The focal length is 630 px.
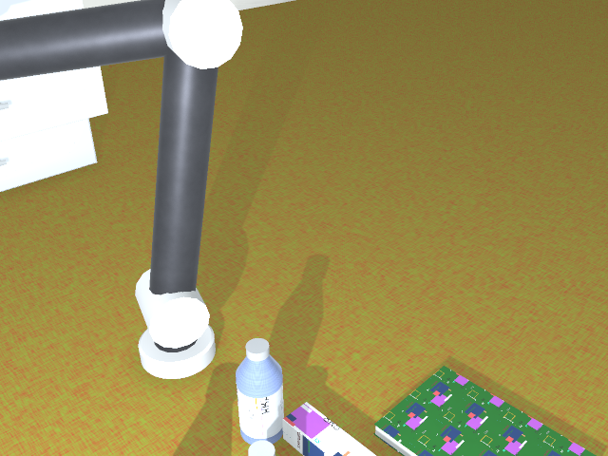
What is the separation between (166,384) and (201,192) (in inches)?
12.18

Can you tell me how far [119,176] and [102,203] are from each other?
0.148m

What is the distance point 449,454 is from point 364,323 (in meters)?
0.306

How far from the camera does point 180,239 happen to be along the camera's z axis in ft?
2.880

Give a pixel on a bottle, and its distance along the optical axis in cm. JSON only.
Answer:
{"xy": [259, 394], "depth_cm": 80.5}

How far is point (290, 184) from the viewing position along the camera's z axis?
5.055 feet

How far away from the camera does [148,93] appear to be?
2.154 m

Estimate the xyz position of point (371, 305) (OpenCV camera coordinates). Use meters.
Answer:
(0.121, 0.138, 1.122)

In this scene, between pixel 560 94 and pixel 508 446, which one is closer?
pixel 508 446

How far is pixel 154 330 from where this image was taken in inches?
35.86

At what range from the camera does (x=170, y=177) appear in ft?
2.744

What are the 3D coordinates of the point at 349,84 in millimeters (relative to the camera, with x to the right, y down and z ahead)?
(160, -510, 2226)

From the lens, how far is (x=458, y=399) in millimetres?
898

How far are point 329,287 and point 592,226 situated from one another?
61.5 centimetres

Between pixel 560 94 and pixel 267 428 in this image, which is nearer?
pixel 267 428

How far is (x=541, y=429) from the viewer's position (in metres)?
0.849

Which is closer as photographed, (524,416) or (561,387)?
(524,416)

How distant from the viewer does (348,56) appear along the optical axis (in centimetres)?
253.7
